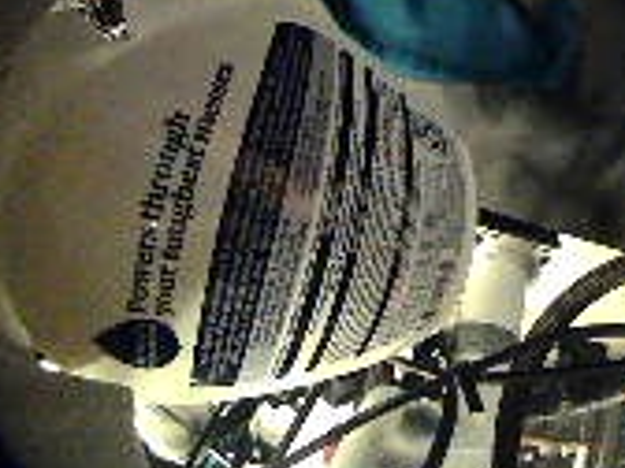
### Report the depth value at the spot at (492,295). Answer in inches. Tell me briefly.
Looking through the camera, the spot at (492,295) is about 13 in away.

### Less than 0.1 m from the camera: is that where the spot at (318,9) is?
nope

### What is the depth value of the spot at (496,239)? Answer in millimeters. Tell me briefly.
The camera sees the spot at (496,239) at a depth of 343 mm.

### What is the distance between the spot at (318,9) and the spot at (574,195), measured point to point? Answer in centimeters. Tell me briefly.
Taking depth into account, the spot at (318,9) and the spot at (574,195) are 28 cm apart.

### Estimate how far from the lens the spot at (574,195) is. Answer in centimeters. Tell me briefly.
Along the camera's viewing axis, the spot at (574,195) is 16 cm out.

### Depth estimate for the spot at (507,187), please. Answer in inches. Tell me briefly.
The distance from the camera to the spot at (507,187) is 8 in.

